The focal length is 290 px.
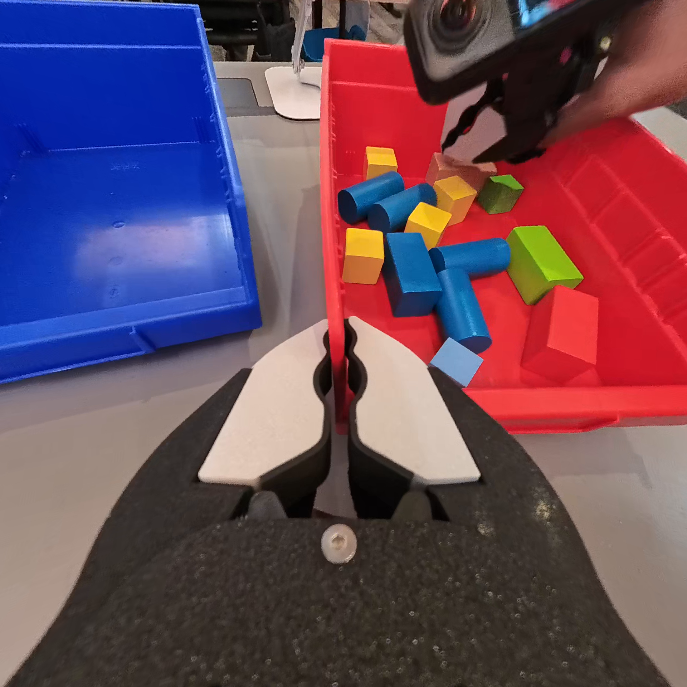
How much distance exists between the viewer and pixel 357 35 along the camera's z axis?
171.8cm

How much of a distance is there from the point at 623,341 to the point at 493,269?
9.7cm

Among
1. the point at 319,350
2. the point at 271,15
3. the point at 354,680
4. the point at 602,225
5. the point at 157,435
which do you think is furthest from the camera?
the point at 271,15

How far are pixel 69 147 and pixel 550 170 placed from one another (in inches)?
18.41

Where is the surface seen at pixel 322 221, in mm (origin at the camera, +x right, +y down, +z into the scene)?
(-9, -55, 129)

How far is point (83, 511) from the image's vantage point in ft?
0.480

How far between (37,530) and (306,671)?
186mm

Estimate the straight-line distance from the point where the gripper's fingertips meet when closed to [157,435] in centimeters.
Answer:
12.7

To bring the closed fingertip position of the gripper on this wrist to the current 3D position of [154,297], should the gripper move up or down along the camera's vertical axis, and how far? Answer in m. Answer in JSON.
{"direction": "up", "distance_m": 0.024}

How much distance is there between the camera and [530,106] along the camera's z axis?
0.590 ft

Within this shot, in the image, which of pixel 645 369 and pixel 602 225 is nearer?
pixel 645 369

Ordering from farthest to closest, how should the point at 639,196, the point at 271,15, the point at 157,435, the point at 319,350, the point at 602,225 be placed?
the point at 271,15 → the point at 602,225 → the point at 639,196 → the point at 157,435 → the point at 319,350

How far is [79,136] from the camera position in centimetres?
29.1

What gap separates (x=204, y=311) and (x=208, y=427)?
0.325ft

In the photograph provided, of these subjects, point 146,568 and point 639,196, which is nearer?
point 146,568

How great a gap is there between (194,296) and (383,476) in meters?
0.142

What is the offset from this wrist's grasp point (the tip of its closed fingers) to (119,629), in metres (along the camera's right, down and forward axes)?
(-0.030, 0.049, -0.103)

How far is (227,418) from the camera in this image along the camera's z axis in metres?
0.077

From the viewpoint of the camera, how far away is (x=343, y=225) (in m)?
0.271

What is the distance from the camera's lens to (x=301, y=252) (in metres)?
0.254

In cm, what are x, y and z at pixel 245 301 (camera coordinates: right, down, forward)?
(-5.4, -2.4, 16.1)

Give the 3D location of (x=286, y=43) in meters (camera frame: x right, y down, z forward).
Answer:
(-0.237, -1.252, 1.204)

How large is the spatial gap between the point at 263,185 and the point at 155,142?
0.135m

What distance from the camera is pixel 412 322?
0.721 feet

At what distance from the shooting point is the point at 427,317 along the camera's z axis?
22.3 cm

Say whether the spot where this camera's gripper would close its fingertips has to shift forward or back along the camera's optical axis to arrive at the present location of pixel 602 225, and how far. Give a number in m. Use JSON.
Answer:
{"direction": "forward", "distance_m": 0.069}
